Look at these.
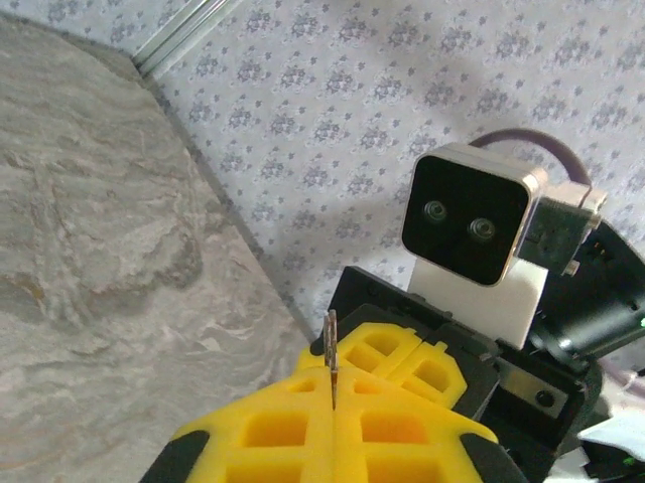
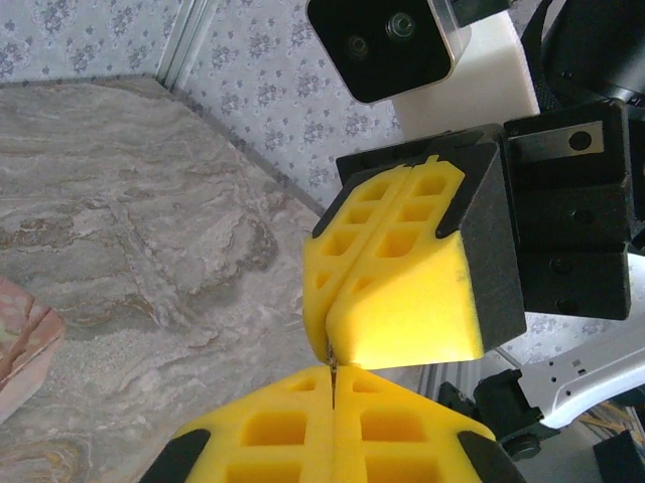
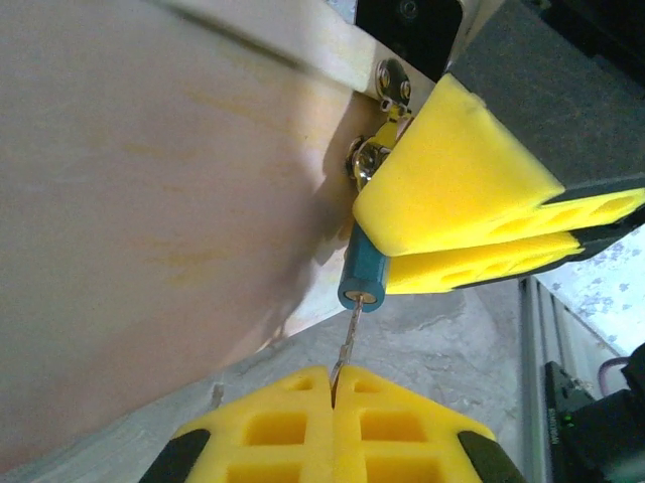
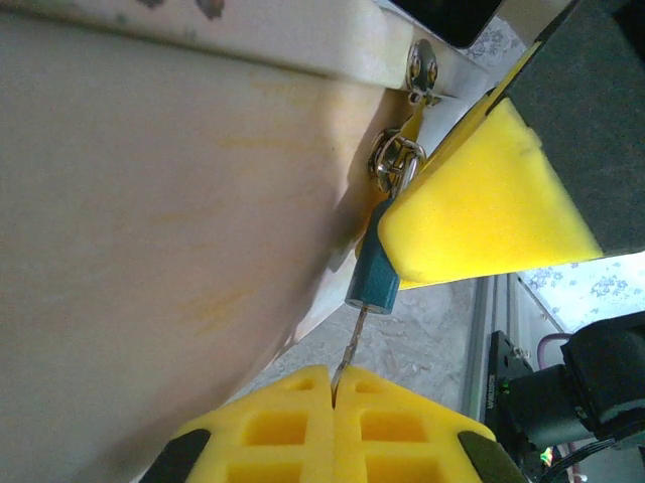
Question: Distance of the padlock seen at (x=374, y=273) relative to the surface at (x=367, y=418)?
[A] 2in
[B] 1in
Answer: B

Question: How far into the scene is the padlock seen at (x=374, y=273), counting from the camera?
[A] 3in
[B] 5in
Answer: A

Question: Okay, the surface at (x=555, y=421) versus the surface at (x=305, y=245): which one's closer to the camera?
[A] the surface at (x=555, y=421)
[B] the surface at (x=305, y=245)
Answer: B

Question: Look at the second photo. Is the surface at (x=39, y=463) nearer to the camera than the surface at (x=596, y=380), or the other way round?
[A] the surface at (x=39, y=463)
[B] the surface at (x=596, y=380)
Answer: A

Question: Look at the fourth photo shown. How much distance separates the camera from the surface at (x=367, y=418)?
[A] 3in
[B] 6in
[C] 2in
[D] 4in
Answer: A

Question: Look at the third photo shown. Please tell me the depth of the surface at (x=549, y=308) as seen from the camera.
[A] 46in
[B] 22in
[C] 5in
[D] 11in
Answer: B

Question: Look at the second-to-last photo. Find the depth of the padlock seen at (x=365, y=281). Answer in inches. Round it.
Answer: 3in

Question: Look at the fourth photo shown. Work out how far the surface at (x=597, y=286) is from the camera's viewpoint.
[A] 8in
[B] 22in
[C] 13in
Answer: B

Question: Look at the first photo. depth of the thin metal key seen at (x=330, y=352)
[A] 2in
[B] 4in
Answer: B

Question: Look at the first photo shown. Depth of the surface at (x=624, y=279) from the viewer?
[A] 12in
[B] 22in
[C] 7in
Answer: C

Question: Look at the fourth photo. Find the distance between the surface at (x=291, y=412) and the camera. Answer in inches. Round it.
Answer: 3in

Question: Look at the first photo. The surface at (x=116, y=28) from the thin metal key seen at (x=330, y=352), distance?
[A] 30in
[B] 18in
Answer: A

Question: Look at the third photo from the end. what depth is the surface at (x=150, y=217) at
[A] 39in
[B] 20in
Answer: B

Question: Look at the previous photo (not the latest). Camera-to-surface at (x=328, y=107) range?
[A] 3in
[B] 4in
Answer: A

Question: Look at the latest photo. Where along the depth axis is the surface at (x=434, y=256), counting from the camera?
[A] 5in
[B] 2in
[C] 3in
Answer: C

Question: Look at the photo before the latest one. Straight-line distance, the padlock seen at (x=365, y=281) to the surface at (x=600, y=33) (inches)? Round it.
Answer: 2in

